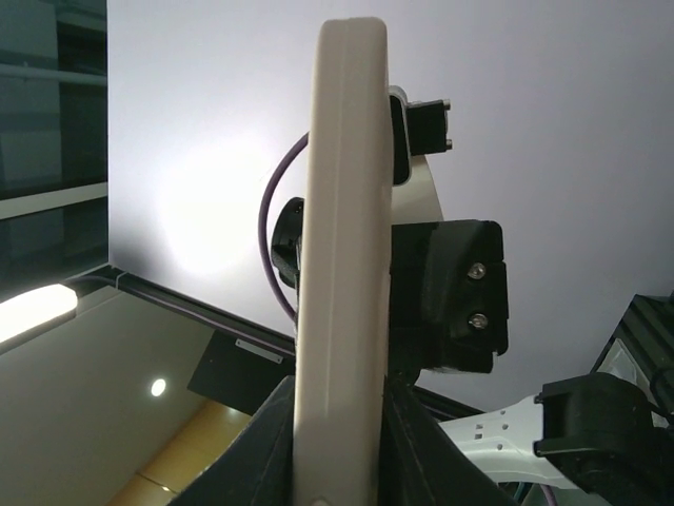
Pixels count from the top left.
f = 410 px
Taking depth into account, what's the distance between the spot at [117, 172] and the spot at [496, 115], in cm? 67.9 cm
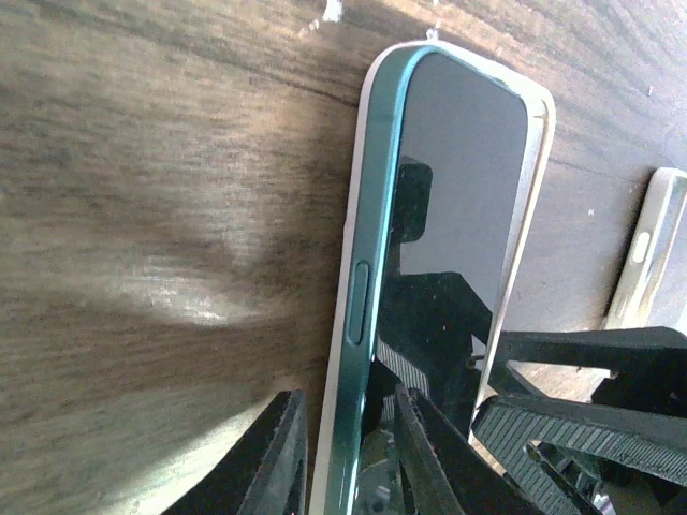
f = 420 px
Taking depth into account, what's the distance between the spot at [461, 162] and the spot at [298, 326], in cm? 5.6 cm
